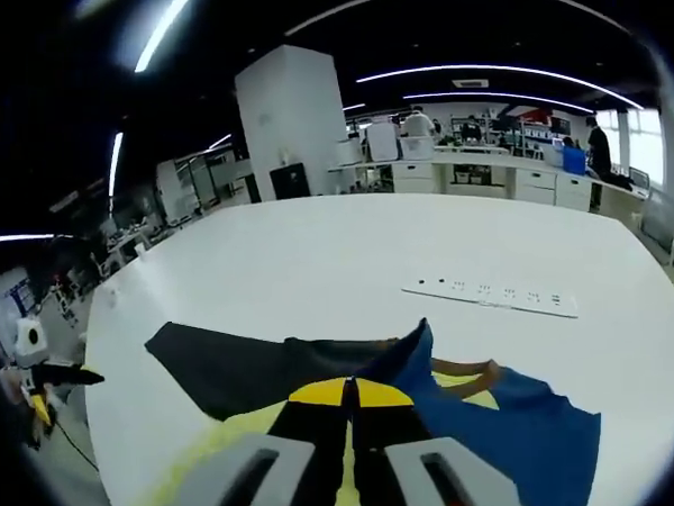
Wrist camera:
depth to point (522, 179) (cm) ... 148.7
depth to the blue sleeve at pixel (502, 430) (cm) ... 11.9
Distance (point (508, 387), the blue sleeve at pixel (502, 430)) (cm) ... 4.8
estimated depth of point (354, 337) (cm) ... 29.2
nearest to cam (point (351, 172)|point (218, 303)) ... point (218, 303)
depth order point (508, 387) vs point (356, 342) - farther ... point (356, 342)
camera-to-point (333, 223) distance (cm) ... 73.2
